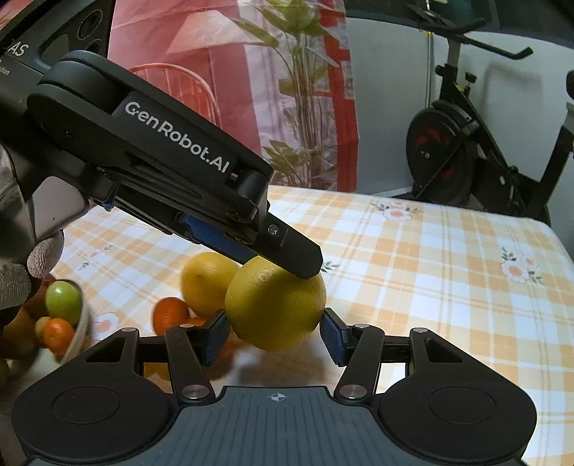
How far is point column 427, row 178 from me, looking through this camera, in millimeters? 1125 millimeters
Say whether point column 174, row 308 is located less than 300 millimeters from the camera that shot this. Yes
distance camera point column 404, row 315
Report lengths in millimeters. 194 millimeters
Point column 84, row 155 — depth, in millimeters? 77 millimeters
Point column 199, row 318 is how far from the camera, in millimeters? 193 millimeters
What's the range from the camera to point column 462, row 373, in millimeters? 54 millimeters
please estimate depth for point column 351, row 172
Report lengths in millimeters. 982 millimeters
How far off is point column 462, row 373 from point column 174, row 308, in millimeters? 190 millimeters
